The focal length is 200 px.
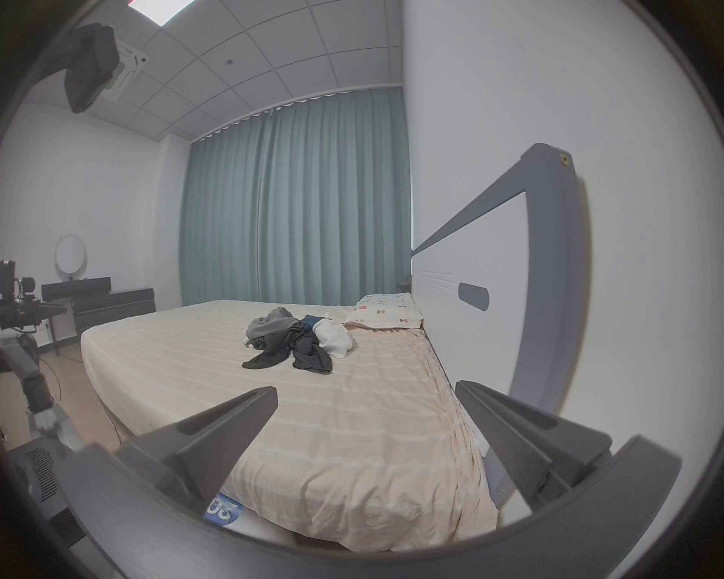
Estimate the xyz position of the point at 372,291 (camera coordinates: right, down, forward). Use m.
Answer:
(0.113, 0.022, 1.986)

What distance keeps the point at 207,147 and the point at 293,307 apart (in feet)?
9.70

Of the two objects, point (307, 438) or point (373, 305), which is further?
point (373, 305)

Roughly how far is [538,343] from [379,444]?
1.017ft

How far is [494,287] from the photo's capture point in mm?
260

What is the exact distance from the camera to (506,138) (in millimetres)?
181

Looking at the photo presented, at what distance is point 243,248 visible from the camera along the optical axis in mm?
2125

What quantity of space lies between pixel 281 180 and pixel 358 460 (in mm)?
2456

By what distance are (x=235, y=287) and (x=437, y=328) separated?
2423 millimetres

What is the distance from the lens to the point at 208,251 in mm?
2220

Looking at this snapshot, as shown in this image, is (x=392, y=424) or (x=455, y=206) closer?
(x=392, y=424)

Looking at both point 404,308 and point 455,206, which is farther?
point 404,308

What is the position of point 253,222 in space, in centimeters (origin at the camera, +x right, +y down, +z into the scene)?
(-127.3, -79.9, 206.5)

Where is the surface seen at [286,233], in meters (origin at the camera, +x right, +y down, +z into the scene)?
(-0.821, -0.613, 2.022)

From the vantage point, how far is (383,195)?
1.84 metres

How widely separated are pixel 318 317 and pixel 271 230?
1651 mm

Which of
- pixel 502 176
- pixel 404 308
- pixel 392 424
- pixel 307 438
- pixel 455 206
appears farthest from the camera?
pixel 404 308

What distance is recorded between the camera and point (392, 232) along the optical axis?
188.3cm

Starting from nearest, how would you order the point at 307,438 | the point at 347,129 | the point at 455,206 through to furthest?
the point at 307,438 < the point at 455,206 < the point at 347,129

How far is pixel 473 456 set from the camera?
0.23 metres

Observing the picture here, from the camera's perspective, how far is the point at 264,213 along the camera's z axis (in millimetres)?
2035

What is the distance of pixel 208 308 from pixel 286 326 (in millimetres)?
1183

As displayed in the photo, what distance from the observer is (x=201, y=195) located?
215.0cm
